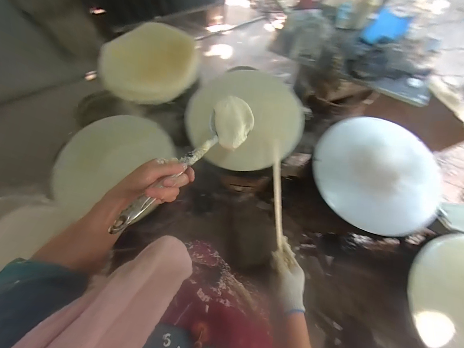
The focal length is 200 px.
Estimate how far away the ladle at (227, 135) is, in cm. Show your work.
Edges: (235, 96), (115, 233)
True size ≈ 33.5 cm
Apparent size = √((235 - 115)² + (233 - 96)²) = 182 px
Depth = focal length · true size / apparent size = 200 · 33.5 / 182 = 36.8 cm
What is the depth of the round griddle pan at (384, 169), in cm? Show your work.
Edges: (313, 176), (441, 176)
True size ≈ 40.6 cm
Apparent size = 441 - 313 = 128 px
Depth = focal length · true size / apparent size = 200 · 40.6 / 128 = 63.4 cm
